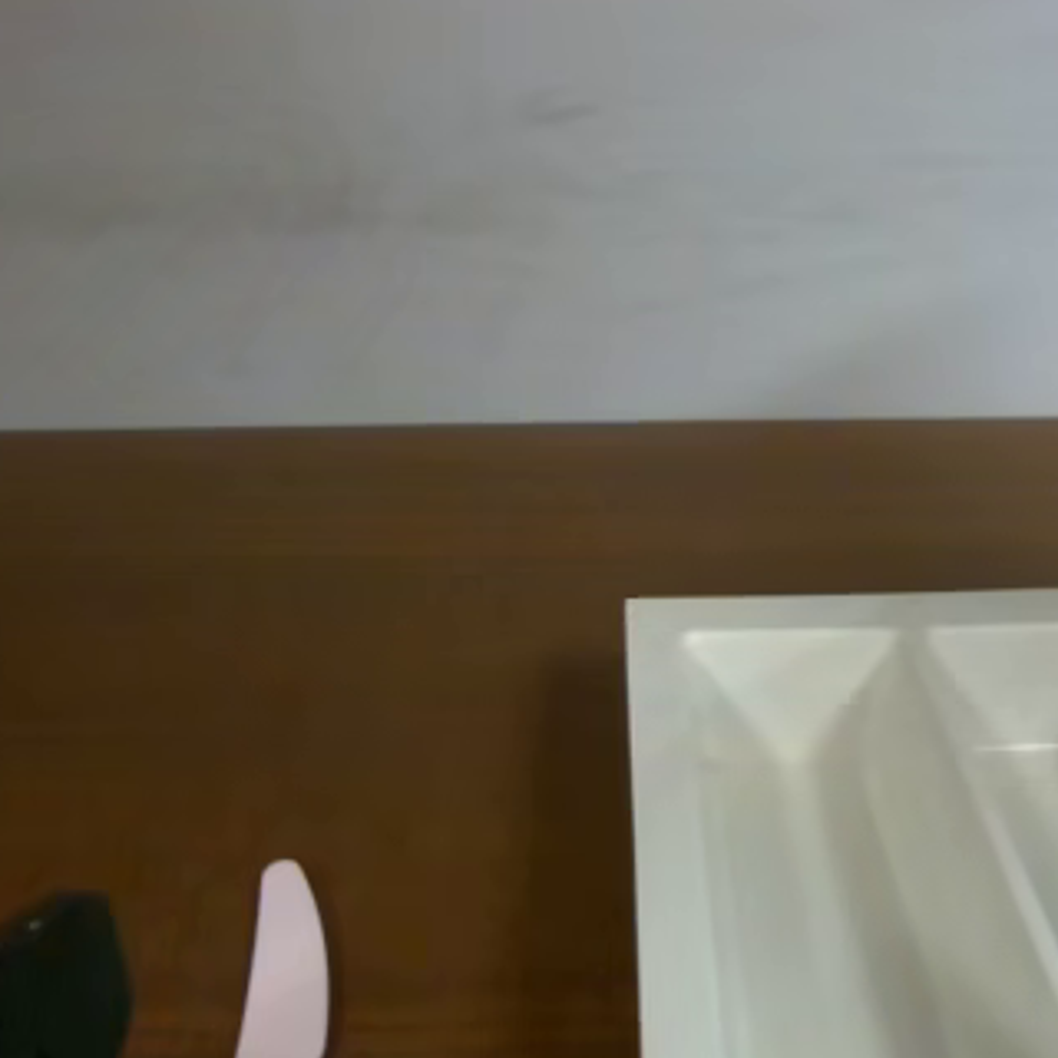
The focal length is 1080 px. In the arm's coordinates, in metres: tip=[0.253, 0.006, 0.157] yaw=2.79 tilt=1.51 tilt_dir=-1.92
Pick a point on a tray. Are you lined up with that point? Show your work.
Tray: pixel (937, 768)
Going straight down, the gripper lands: below the picture
Error right in the picture ≈ 0.085 m
Error up in the picture ≈ 0.177 m
Picture right, in the arm's axes = (cos(yaw), sin(yaw)) = (cos(2.79), sin(2.79)) = (-0.939, 0.344)
Picture up, in the arm's axes = (-sin(yaw), cos(yaw)) = (-0.344, -0.939)
Move = error right × picture right + error up × picture up = 0.085 × (-0.939, 0.344) + 0.177 × (-0.344, -0.939) = (-0.141, -0.137) m
Target = tip + move = (0.253, 0.006) + (-0.141, -0.137) = (0.112, -0.131) m
Distance to move = √((-0.141)² + (-0.137)²) = 0.197 m
Lined up (within 0.02 m)? 0.197 ≥ 0.02, so no
